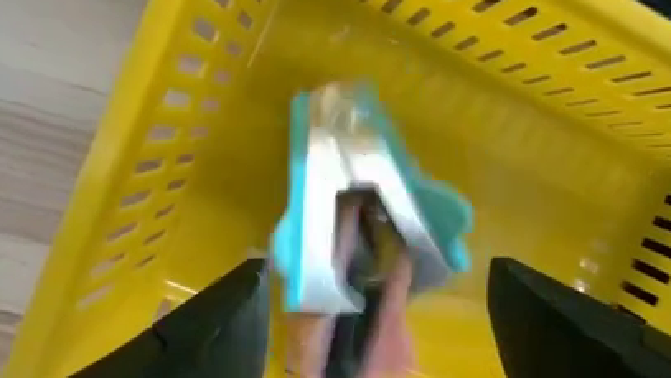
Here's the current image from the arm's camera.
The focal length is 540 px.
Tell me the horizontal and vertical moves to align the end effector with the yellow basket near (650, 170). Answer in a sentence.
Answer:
Slide 8.3cm to the right and 0.5cm up.
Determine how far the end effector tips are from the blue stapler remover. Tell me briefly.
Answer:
My estimate: 2.7cm.
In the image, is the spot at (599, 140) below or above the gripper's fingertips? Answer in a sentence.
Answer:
In the image, the spot at (599, 140) is above the gripper's fingertips.
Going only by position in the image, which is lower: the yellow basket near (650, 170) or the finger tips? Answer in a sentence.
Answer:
The finger tips are lower in the image.
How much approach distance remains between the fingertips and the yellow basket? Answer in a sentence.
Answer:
It's 5.5cm.
